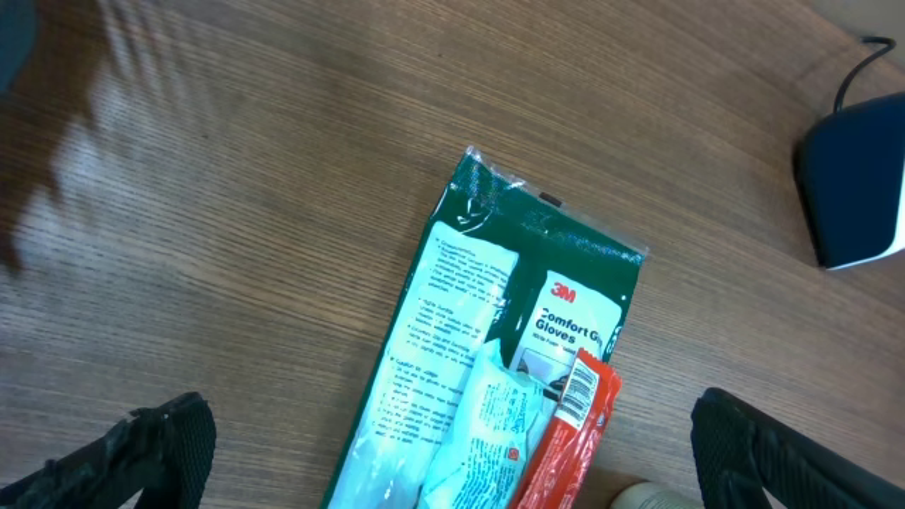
Operator: If I wanted my jaws lined up with the red tube pack, how far would I slide sideways?
1: right by 5 cm 2: left by 5 cm
Robot: 1
Operator: How far ahead of your fingertips is the red tube pack, counting only the way the gripper faces?
1: 51 cm 2: 8 cm 3: 15 cm 4: 28 cm
Robot: 2
